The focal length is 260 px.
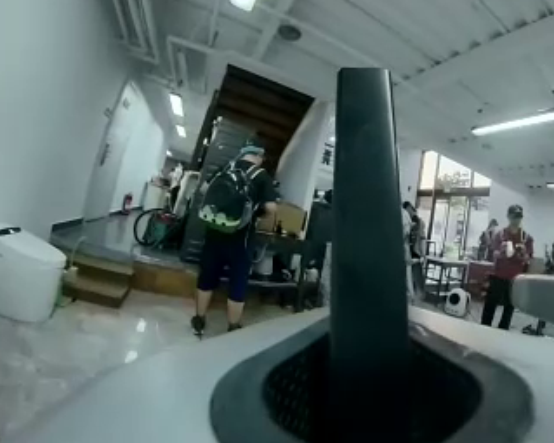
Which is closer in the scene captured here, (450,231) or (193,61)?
(193,61)

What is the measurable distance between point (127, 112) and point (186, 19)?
199.1 cm

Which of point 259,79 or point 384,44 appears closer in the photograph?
point 384,44

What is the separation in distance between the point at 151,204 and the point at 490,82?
7.252 meters

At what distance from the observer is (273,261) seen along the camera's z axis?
3362 mm

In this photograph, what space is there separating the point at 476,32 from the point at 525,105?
4.662 ft

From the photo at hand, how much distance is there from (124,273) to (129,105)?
2.748 metres

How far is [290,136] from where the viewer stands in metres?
4.054

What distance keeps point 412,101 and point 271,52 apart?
192.2 centimetres

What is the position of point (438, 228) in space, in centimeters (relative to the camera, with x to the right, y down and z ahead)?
(312.3, 22.8, 451.1)

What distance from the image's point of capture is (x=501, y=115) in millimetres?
2375

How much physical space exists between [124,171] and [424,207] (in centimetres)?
570.8

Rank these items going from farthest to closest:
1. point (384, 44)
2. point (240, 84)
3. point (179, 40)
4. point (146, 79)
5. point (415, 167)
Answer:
1. point (415, 167)
2. point (146, 79)
3. point (240, 84)
4. point (179, 40)
5. point (384, 44)

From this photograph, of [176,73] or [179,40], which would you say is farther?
[176,73]

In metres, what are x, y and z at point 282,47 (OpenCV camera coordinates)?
(-0.039, -1.955, 2.628)

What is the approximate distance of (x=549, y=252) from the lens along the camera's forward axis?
80.96 inches

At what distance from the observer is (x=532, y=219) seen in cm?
379.2

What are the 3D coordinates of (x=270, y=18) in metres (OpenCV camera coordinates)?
(-0.171, -1.814, 2.000)

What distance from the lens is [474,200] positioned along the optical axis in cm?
405.4

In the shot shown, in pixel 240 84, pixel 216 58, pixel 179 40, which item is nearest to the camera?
pixel 179 40

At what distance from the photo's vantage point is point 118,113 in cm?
356.8

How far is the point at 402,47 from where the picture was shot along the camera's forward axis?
196.7cm

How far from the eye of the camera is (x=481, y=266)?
376.8 centimetres
